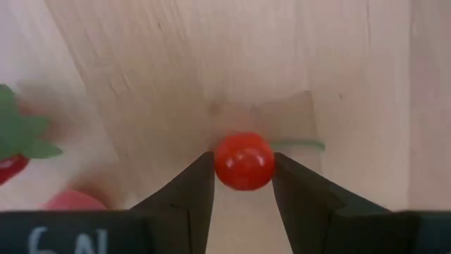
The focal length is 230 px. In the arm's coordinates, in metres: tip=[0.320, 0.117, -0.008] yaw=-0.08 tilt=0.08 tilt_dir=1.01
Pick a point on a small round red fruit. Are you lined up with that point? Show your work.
Small round red fruit: pixel (244, 161)
Where the gripper would land: (247, 165)
Gap right in the picture ~ -0.003 m
Gap up in the picture ~ 0.008 m
Picture right, in the arm's axes = (cos(yaw), sin(yaw)) = (cos(-0.08), sin(-0.08)) = (0.997, -0.080)
Picture up, in the arm's axes = (-sin(yaw), cos(yaw)) = (0.080, 0.997)
Move = gap right * picture right + gap up * picture up = -0.003 * (0.997, -0.080) + 0.008 * (0.080, 0.997) = (-0.002, 0.008) m
New position = tip + move = (0.320, 0.117) + (-0.002, 0.008) = (0.318, 0.125) m
Length of the move = sqrt((-0.002)**2 + 0.008**2) = 0.008 m
Lined up (within 0.02 m)? 0.008 < 0.02, so yes
